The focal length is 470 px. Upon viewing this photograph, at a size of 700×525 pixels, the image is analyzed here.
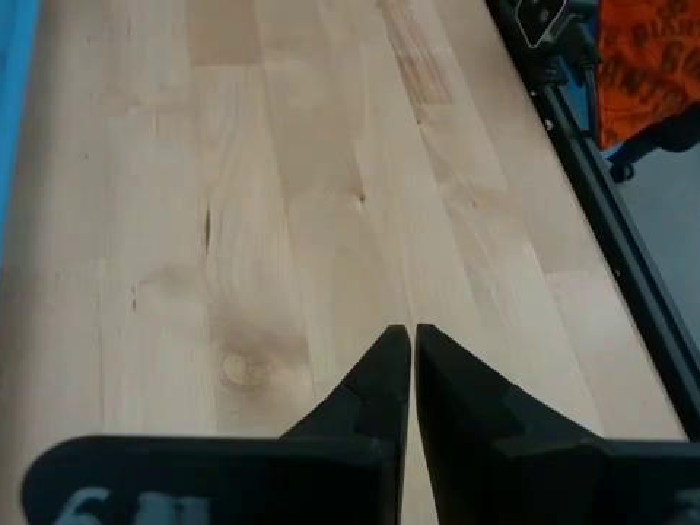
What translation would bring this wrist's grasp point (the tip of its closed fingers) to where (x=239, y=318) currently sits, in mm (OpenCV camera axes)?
(-70, 9, 136)

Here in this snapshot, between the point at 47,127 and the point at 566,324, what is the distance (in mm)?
327

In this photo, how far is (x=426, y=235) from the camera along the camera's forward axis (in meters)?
0.287

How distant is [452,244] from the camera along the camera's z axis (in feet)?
0.942

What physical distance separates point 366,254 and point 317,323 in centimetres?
5.1

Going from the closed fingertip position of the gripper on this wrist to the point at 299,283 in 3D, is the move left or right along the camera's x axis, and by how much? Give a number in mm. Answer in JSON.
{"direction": "left", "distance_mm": 41}

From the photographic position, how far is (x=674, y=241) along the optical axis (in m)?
1.186

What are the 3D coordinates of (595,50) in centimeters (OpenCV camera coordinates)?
(18.0, -15.5, 33.9)

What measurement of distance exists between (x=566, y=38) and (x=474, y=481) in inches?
14.67

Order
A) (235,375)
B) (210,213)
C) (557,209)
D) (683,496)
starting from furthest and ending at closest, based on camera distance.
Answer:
(557,209) > (210,213) > (235,375) > (683,496)

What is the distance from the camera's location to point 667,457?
0.034 m

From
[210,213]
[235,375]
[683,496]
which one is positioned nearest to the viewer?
[683,496]

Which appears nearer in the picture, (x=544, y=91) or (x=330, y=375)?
(x=330, y=375)

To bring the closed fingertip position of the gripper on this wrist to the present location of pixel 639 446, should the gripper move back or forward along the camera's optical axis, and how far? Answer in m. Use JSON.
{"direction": "back", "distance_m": 0.075}

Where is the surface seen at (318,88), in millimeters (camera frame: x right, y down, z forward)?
(-22, -121, 330)

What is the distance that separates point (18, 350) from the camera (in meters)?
0.221

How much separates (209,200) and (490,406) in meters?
0.238

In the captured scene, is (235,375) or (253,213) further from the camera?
(253,213)

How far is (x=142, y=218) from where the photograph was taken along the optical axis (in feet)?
0.863

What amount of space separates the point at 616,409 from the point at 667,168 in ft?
4.404

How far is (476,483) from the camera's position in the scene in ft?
0.206

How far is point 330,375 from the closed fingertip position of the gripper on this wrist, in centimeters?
13.7

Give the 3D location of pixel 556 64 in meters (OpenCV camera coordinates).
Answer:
(0.159, -0.153, 0.359)

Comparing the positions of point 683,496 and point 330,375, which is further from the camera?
point 330,375

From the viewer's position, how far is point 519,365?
0.257m

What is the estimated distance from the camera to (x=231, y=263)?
0.259 metres

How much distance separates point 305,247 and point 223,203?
0.054m
